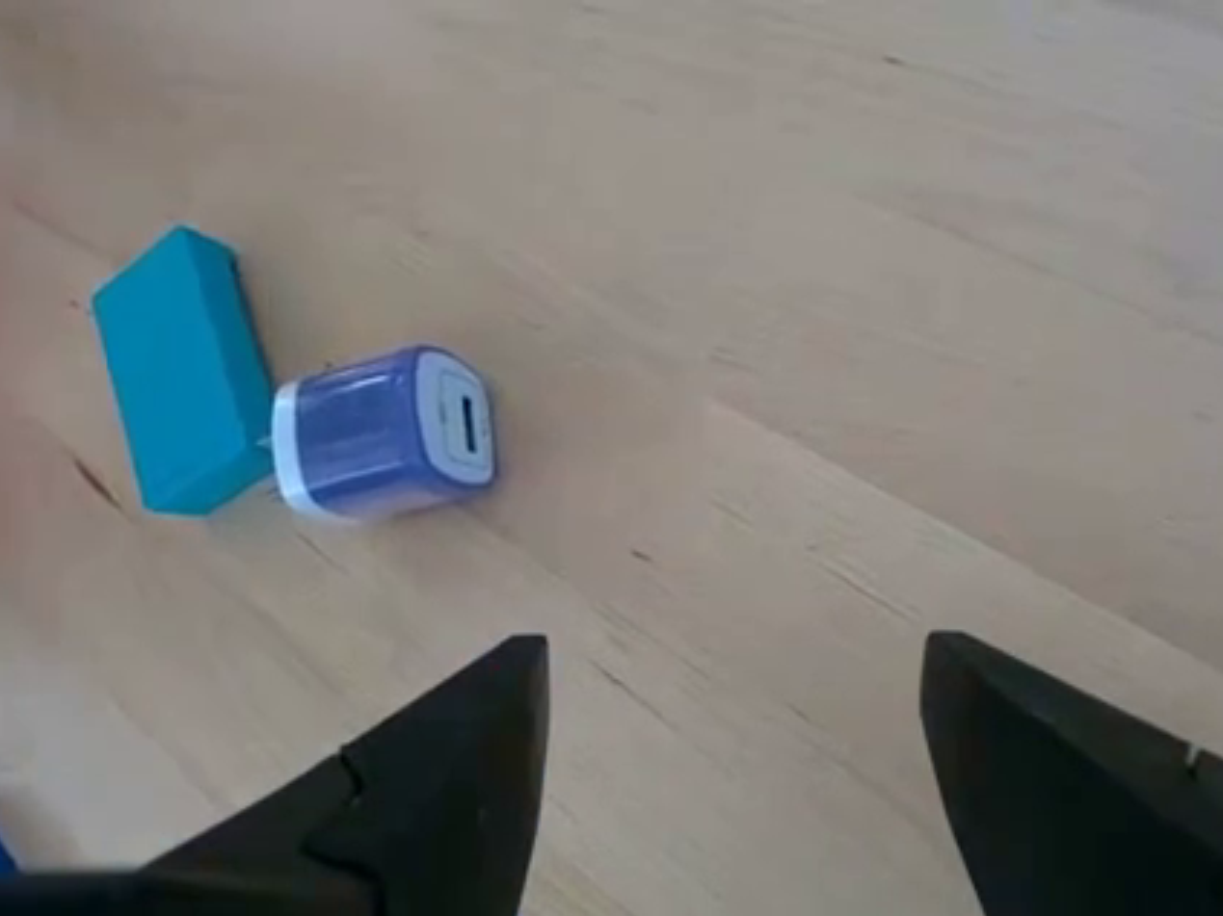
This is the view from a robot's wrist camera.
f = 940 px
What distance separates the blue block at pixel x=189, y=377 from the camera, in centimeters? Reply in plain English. Looking through the camera, the blue block at pixel x=189, y=377 is about 22 centimeters away.
